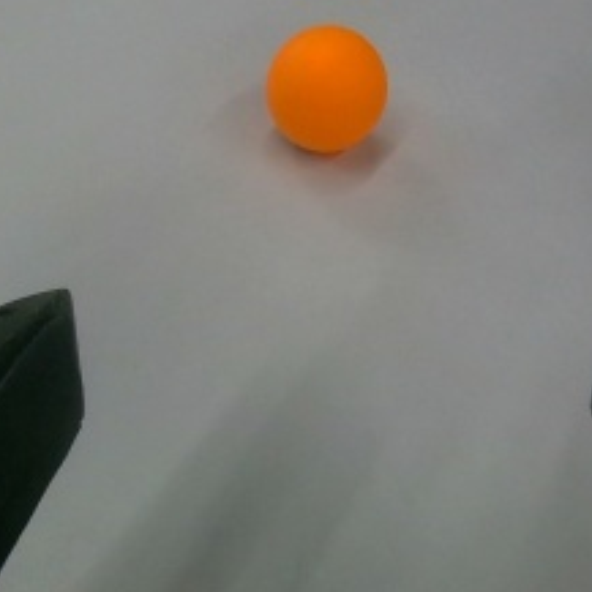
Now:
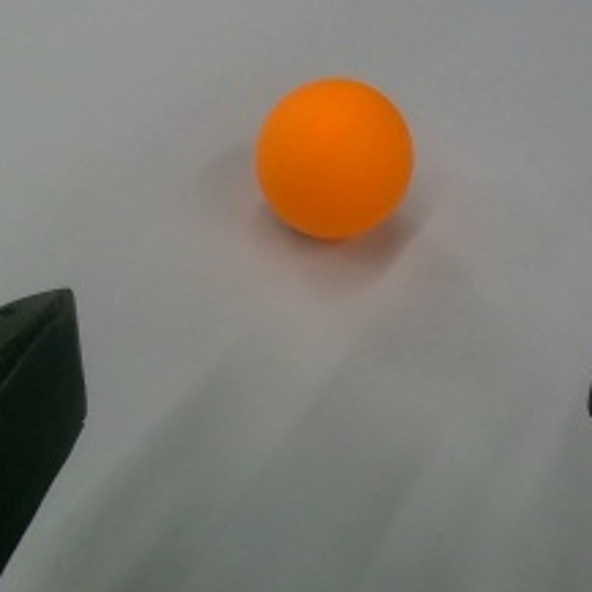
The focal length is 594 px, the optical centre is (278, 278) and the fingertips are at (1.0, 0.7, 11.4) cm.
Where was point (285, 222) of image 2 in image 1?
[290, 140]
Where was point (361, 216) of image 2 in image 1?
[349, 134]
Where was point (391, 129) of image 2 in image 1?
[370, 65]
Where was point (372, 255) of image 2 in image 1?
[359, 165]
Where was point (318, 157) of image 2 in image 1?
[315, 84]
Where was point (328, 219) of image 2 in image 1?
[323, 137]
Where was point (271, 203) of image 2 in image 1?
[279, 125]
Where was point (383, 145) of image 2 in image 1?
[364, 78]
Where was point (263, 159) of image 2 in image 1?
[271, 91]
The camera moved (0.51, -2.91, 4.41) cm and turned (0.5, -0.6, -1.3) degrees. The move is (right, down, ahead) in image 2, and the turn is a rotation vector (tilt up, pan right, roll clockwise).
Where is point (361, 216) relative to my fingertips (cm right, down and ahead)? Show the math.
Match in image 1: (349, 134)
Lens distortion: small
With the camera's turn undone = (349, 134) rotated by (-0.5, 0.6, 1.3) degrees = (358, 141)
Parallax in y = 141 - 216 = -75 px
Pixels from centre = 141 - 278 = -137 px
Depth = (focal length * move down - pixels from centre * move ahead) / parallax = (594 * (-2.91) - (-137) * 4.41) / (-75) = (-1728.54 - (-604.17)) / (-75) = -1124.37 / (-75) = 15.0 cm
Right of the camera = (x - centre x) * depth / focal length = (361 - 278) * 15.0 / 594 = 2.1 cm
Down from the camera = (y - centre y) * depth / focal length = (216 - 278) * 15.0 / 594 = -1.6 cm
From the fingertips = (right, down, depth) - fingertips = (2.1, -1.6, 15.0) - (1.0, 0.7, 11.4) = (1.1, -2.3, 3.6) cm
Between the fingers? no
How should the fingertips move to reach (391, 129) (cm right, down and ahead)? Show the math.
Match in image 1: (370, 65)
Lens distortion: small
With the camera's turn undone = (370, 65) rotated by (-0.5, 0.6, 1.3) degrees = (381, 73)
Parallax in y = 73 - 129 = -56 px
Pixels from centre = 73 - 278 = -205 px
Depth = (focal length * move down - pixels from centre * move ahead) / parallax = (594 * (-2.91) - (-205) * 4.41) / (-56) = (-1728.54 - (-904.05)) / (-56) = -824.49 / (-56) = 14.7 cm
Right of the camera = (x - centre x) * depth / focal length = (391 - 278) * 14.7 / 594 = 2.8 cm
Down from the camera = (y - centre y) * depth / focal length = (129 - 278) * 14.7 / 594 = -3.7 cm
From the fingertips = (right, down, depth) - fingertips = (2.8, -3.7, 14.7) - (1.0, 0.7, 11.4) = (1.8, -4.4, 3.3) cm
Between the fingers? no
